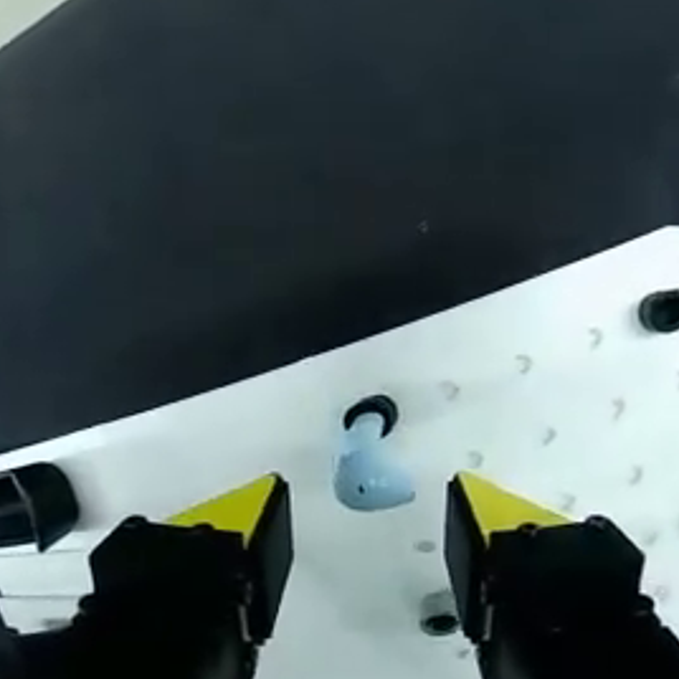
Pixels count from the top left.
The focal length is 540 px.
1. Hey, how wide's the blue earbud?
0.6 in.
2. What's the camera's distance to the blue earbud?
4.3 in.
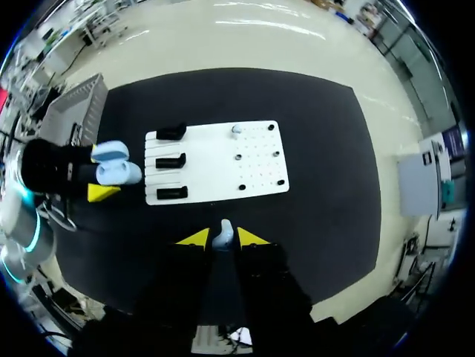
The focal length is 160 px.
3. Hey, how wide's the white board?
6.3 in.
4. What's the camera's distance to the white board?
12.1 in.
